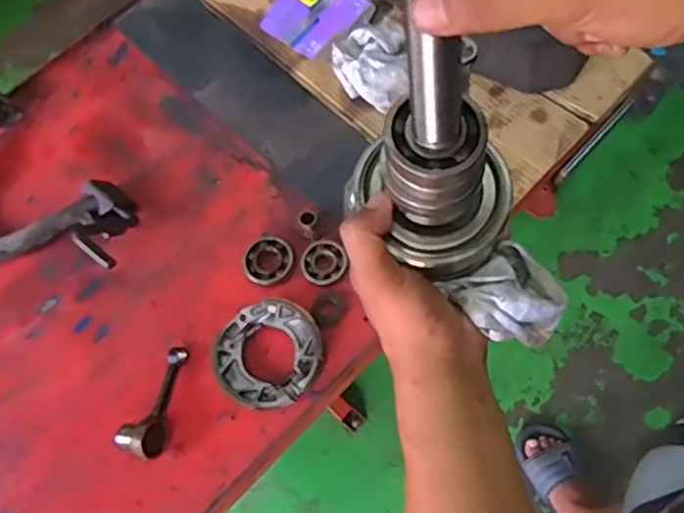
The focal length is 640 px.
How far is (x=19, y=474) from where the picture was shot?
0.75 metres

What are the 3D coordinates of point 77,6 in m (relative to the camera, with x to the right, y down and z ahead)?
(-0.666, -0.643, 1.772)

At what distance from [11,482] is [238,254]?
0.34m

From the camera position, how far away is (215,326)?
77.8 centimetres

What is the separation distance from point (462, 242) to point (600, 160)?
47.20 inches

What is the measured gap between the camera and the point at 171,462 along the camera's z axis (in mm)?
727

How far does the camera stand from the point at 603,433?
4.137ft

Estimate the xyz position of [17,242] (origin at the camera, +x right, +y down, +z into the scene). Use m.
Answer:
(-0.384, -0.016, 0.834)

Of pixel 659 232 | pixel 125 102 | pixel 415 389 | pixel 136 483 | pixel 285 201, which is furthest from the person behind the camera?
pixel 659 232

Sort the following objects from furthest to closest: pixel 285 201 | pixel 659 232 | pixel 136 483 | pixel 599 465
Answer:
pixel 659 232
pixel 599 465
pixel 285 201
pixel 136 483

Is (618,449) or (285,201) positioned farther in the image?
(618,449)

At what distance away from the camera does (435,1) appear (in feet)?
0.81

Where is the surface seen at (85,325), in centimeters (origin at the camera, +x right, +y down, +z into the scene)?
(-29.6, 8.2, 80.3)

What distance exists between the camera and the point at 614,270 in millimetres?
1374

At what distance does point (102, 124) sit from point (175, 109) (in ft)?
0.32

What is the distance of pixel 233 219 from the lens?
32.38 inches

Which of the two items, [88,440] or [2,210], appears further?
[2,210]

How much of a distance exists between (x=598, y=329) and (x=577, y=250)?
185 millimetres

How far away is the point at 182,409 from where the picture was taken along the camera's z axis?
2.442 feet

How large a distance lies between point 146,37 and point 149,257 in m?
0.32

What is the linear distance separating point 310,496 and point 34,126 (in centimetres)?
87.3

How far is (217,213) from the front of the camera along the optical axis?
82.7 centimetres

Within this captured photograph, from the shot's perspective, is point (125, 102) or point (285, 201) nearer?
point (285, 201)
